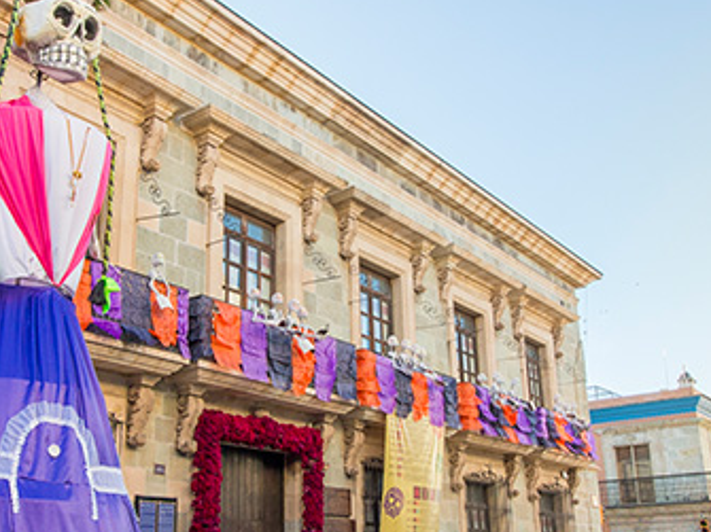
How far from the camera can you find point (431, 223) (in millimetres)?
16107

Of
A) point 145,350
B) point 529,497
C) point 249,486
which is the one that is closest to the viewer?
point 145,350

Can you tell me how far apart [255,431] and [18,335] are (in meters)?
6.56

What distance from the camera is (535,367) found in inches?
764

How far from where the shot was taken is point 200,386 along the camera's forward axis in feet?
33.0

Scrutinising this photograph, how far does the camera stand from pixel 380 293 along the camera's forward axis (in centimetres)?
1479

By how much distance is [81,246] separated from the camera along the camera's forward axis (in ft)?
16.9

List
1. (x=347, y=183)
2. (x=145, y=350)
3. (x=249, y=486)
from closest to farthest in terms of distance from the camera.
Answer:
(x=145, y=350) < (x=249, y=486) < (x=347, y=183)

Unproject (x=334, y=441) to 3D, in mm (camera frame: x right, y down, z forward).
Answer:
(-291, 2409, 12332)

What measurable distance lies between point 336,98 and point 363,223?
198 cm

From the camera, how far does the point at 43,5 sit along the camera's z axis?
17.6 feet

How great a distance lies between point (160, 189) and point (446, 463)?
22.5ft

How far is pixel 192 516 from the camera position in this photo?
9957 mm

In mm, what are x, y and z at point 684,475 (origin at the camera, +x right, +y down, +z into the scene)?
(10297, 6575, 28253)

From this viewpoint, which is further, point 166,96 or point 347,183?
point 347,183

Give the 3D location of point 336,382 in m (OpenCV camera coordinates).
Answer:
(-0.25, 1.52, 11.78)

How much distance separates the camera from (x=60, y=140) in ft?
16.8

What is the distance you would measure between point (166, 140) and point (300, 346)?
3.00 metres

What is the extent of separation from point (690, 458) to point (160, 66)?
23887mm

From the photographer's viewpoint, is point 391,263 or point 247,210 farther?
point 391,263

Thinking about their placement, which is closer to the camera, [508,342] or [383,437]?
[383,437]

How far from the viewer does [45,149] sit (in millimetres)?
5049

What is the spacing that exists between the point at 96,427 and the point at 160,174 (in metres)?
6.50
